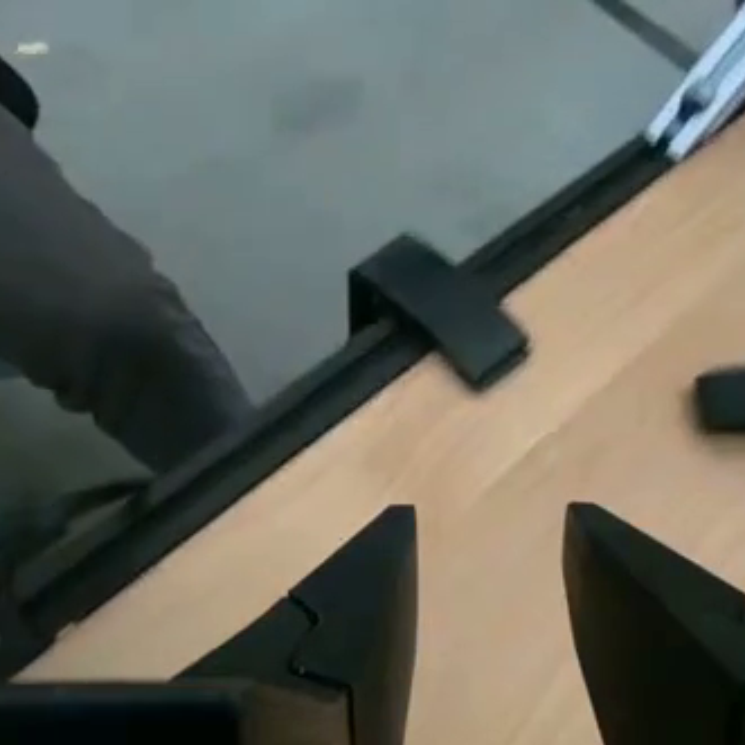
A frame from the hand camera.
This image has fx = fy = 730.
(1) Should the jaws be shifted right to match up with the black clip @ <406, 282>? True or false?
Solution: False
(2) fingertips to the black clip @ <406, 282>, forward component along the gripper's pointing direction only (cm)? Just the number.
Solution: 13.6
